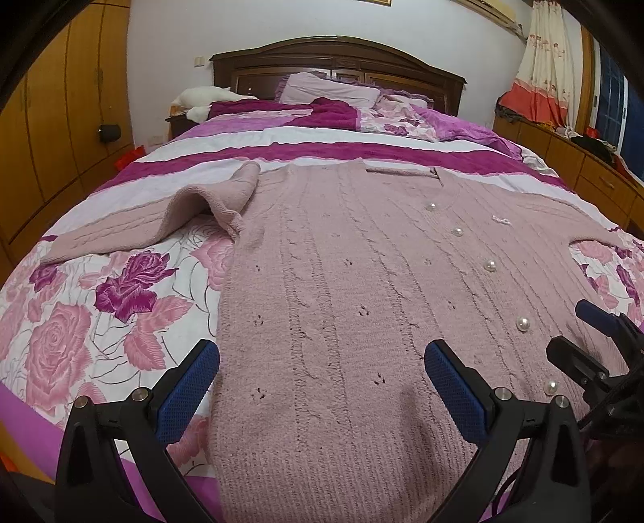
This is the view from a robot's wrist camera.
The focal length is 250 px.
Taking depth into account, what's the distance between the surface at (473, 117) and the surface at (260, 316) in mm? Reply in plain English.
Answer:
Roughly 2598 millimeters in a straight line.
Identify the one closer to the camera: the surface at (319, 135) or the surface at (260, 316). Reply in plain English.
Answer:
The surface at (260, 316) sits closer.
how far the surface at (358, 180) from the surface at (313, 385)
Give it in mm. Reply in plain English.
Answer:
Somewhere around 314 millimeters.
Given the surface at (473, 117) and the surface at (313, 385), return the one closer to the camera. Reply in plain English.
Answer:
The surface at (313, 385) is in front.
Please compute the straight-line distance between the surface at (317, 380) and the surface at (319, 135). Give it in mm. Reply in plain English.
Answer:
About 672 millimeters apart.
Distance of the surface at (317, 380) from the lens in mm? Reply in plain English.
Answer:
It's about 128 millimeters away.
